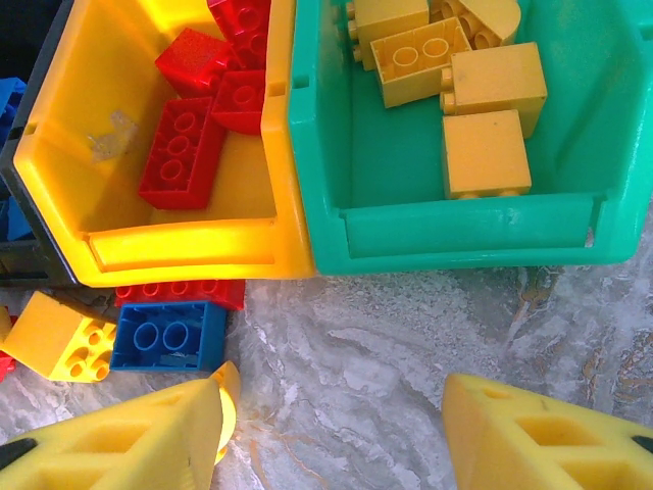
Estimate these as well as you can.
Lateral alignment with the square blue lego seen at 161,336: which direction should the gripper move?
Options: right | left
Answer: left
To bring the yellow brick seen at 486,162 to the yellow bin seen at 80,158, is the motion to the right or to the left in the image?
Options: left | right
Answer: left
In which vertical direction within the image would the gripper move toward the yellow bin seen at 80,158?
Options: up | down
Answer: up
which way vertically in the image should the gripper go to move toward the red lego seen at 189,138, down or up?
Options: up | down
Answer: up
Going by the photo, to move the red lego seen at 189,138 to where the yellow brick seen at 486,162 is, would you go right or left?
Options: right | left
Answer: right
